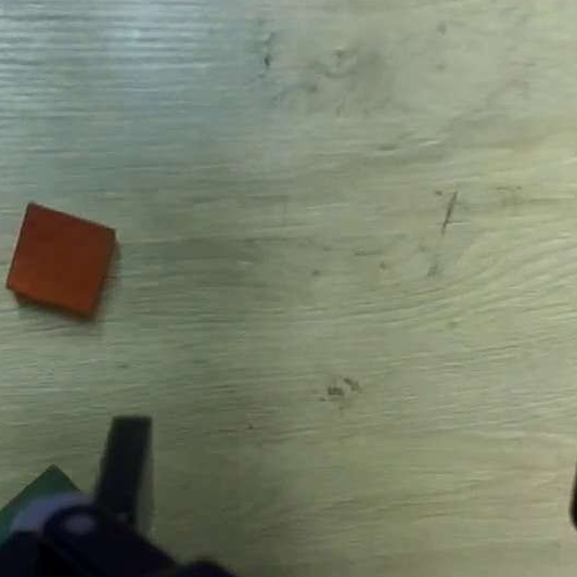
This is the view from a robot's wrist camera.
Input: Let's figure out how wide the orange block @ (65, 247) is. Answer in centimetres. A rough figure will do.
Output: 4 cm
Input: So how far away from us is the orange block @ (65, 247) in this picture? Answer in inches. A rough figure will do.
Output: 15 in
